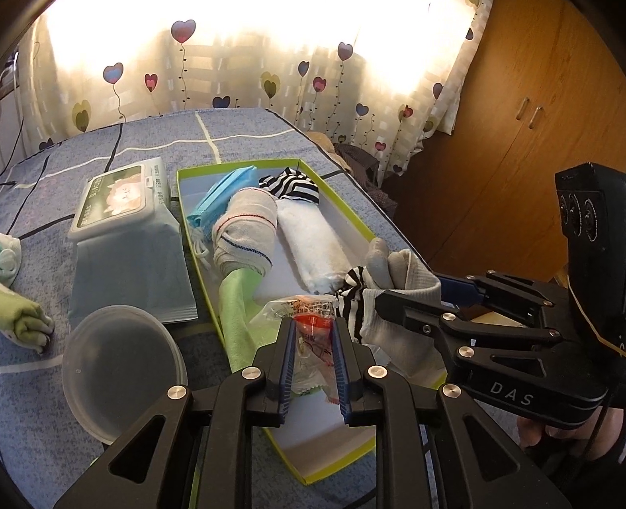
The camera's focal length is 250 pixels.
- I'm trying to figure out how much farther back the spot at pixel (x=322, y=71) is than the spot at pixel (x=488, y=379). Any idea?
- 498mm
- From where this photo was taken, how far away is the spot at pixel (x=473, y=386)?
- 71mm
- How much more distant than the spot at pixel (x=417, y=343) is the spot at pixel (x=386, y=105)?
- 564mm
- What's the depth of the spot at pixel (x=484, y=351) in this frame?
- 77mm
